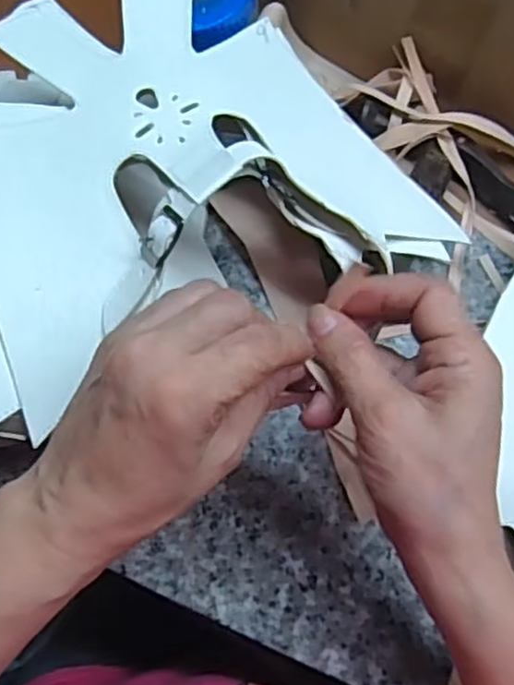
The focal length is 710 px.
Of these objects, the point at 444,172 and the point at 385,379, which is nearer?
the point at 385,379

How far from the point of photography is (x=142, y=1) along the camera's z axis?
1.288 ft

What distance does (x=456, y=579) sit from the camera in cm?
26.4

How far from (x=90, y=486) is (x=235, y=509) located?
141mm

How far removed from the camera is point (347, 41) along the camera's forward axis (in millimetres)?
453

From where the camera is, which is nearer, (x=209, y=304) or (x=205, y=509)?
(x=209, y=304)

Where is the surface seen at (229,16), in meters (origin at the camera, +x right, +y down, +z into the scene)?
(-0.016, -0.188, 0.400)

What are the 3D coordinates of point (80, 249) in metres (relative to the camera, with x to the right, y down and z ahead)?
(-0.087, -0.046, 0.348)

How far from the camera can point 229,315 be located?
0.854 ft

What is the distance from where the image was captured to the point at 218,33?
398 mm

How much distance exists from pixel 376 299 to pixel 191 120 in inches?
5.69

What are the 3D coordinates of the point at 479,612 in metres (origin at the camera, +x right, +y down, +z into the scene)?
(0.081, 0.098, 0.264)

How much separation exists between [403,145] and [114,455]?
0.285m

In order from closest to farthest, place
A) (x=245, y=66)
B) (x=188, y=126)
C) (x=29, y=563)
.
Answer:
(x=29, y=563) → (x=188, y=126) → (x=245, y=66)

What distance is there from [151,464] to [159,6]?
276mm

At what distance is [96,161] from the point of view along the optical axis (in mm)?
359

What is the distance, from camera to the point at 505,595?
0.860ft

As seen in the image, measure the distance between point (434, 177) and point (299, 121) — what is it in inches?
3.53

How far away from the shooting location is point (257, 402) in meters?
0.279

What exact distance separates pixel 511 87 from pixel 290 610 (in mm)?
334

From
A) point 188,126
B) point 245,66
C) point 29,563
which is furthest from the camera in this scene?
point 245,66

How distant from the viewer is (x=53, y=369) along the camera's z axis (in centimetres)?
33.1

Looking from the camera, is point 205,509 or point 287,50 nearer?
point 205,509
